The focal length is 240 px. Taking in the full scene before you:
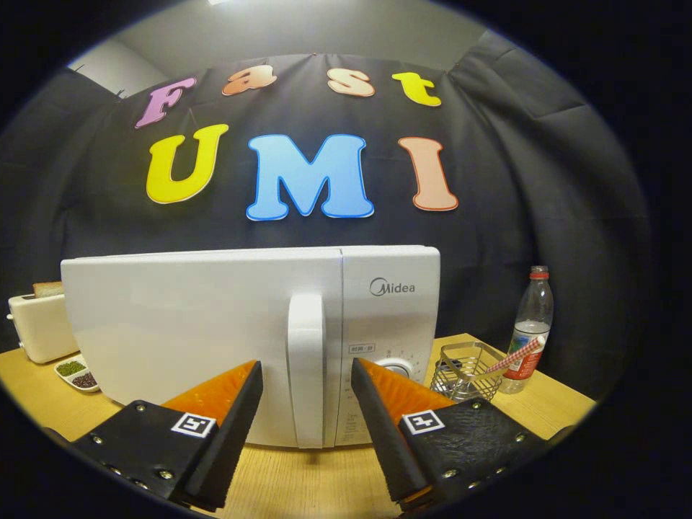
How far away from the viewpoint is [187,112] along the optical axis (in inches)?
22.78

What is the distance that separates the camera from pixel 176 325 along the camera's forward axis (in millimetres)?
134

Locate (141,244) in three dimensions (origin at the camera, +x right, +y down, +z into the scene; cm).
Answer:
(-62.1, -6.2, 52.6)

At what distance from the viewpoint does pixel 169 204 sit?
0.549m

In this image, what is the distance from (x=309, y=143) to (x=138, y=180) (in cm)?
60.9

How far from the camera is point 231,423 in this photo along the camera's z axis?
64mm

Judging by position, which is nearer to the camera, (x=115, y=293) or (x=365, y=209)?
(x=115, y=293)

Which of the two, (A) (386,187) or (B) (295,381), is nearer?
(B) (295,381)

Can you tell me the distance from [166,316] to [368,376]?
0.150m

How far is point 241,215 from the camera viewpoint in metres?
0.582

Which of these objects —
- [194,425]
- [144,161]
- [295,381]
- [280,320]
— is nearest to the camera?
[194,425]

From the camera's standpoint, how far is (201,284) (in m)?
0.137

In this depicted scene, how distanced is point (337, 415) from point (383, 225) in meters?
0.547

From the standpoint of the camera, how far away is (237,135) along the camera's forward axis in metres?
0.597

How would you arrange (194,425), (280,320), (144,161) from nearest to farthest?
(194,425) < (280,320) < (144,161)

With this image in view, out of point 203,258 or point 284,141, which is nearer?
point 203,258

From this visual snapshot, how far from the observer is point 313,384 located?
12.4 centimetres

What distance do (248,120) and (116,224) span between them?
0.613 meters

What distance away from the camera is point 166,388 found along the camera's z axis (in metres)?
0.134

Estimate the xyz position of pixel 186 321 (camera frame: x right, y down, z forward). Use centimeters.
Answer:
(-11.2, 5.0, 13.5)

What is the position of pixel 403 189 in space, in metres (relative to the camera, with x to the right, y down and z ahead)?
(0.172, -0.233, 0.650)

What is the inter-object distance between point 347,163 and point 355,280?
22.95 inches

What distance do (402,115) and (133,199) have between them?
0.996 metres
